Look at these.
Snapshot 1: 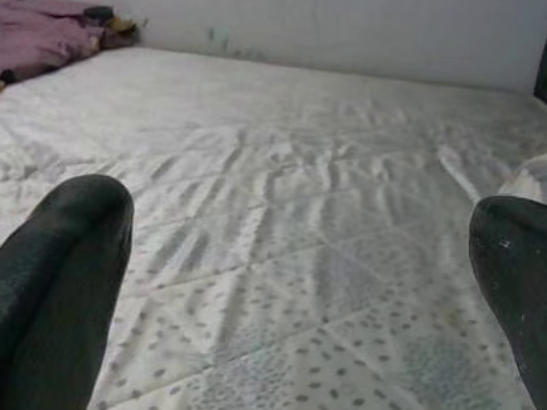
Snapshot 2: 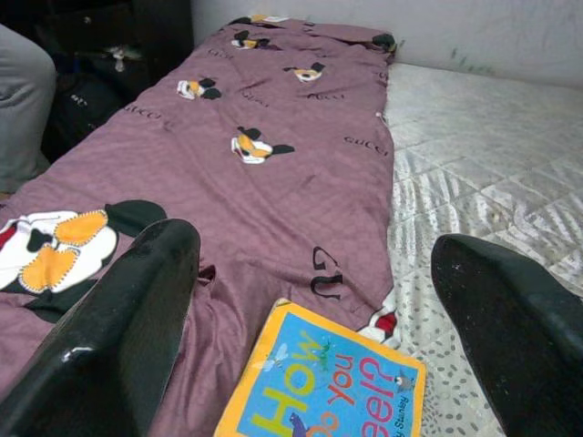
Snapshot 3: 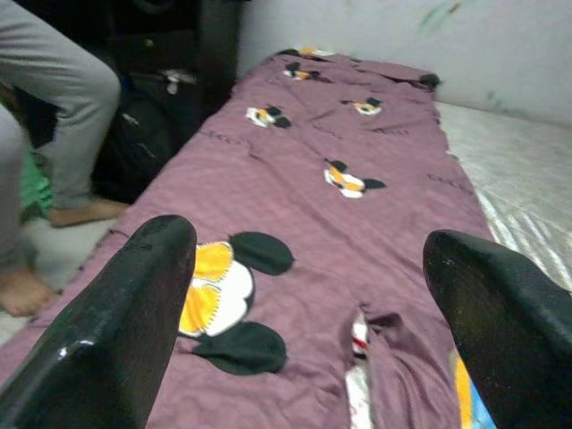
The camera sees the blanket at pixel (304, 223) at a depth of 59.5 cm.
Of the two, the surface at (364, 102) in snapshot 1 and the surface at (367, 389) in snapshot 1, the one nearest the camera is the surface at (367, 389) in snapshot 1.
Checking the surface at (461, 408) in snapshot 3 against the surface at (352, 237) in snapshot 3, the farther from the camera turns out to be the surface at (352, 237) in snapshot 3.
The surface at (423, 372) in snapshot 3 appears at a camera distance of 34.8 cm.
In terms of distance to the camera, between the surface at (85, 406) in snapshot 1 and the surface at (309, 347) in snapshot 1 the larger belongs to the surface at (309, 347) in snapshot 1.
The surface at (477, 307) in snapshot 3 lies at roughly 7.6 cm from the camera.
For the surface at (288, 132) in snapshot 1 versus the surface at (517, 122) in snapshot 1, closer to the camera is the surface at (288, 132) in snapshot 1.
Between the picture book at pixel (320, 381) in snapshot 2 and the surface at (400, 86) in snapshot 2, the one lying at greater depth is the surface at (400, 86) in snapshot 2.
